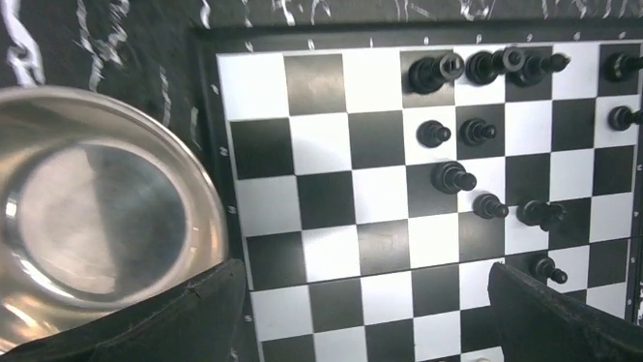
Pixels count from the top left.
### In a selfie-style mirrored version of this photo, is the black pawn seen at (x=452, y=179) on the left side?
Yes.

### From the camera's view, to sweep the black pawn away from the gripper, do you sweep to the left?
No.

